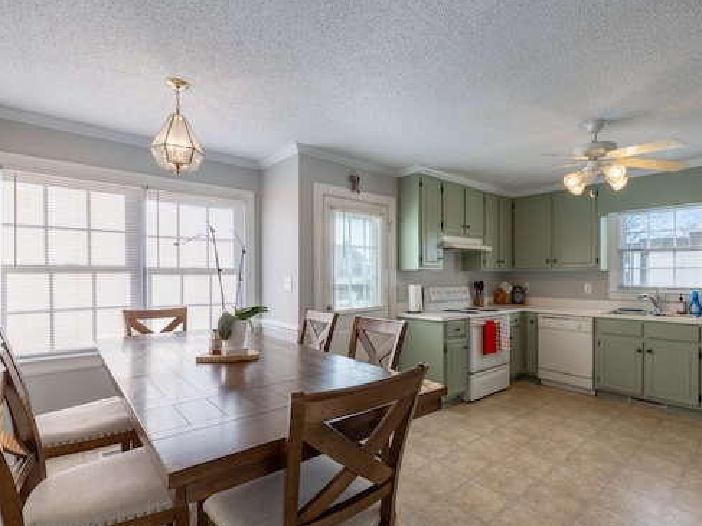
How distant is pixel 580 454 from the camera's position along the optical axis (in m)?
2.56

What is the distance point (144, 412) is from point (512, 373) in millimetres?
3978

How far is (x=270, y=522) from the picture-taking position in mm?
1199

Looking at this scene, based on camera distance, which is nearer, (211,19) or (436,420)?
(211,19)

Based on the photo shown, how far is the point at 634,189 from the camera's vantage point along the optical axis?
391 cm

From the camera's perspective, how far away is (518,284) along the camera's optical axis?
5.14 meters

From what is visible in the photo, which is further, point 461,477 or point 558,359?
point 558,359

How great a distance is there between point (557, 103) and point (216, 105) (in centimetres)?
224

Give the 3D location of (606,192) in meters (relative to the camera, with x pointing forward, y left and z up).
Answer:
(4.11, -2.83, 0.78)

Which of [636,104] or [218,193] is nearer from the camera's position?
[636,104]

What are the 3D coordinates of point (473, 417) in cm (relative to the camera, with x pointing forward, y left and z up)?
(333, -109, -136)

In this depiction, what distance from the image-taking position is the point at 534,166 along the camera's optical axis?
3956 millimetres

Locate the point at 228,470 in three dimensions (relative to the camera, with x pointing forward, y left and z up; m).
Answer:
(1.00, 0.30, -0.52)

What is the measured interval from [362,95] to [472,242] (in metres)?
2.48

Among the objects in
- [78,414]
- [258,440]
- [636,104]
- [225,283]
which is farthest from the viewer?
[225,283]

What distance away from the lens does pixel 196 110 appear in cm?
283

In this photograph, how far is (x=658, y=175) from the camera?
12.3 ft

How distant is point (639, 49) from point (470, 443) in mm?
2656

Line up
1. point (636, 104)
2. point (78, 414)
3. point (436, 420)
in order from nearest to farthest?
point (78, 414) → point (636, 104) → point (436, 420)

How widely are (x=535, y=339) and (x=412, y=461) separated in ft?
8.03

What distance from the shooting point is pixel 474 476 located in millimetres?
2363

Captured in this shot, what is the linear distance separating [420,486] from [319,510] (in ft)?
4.72

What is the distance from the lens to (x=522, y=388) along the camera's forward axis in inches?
162
